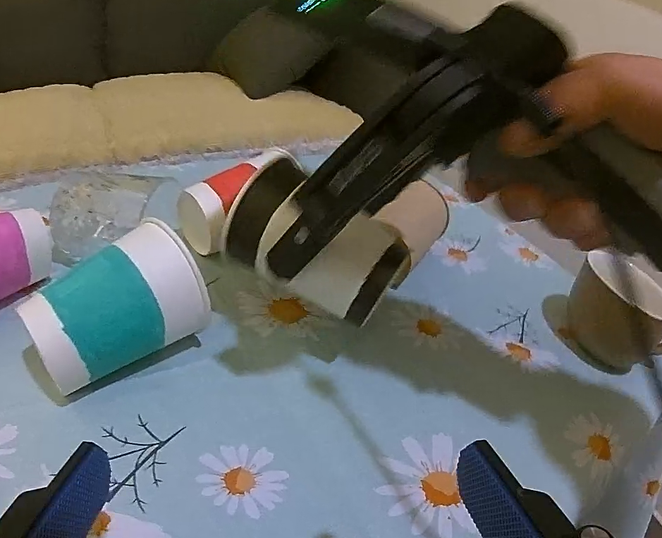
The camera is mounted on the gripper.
**Question:** Need depth of the surface at 8,335 from the camera. (Unit: inches)
**Answer:** 8.5

**Question:** The surface at 259,407 — depth in inches?
**Answer:** 8.6

**Question:** Please report the distance between the lens and the surface at 541,170. (Unit: inches)
**Answer:** 6.3

**Question:** how far away is the surface at 60,333 from the camera in this shot
(Unit: inches)
**Answer:** 6.7

**Question:** Does the surface at 457,417 or the surface at 209,254 sit farther from the camera?
**Answer:** surface at 209,254

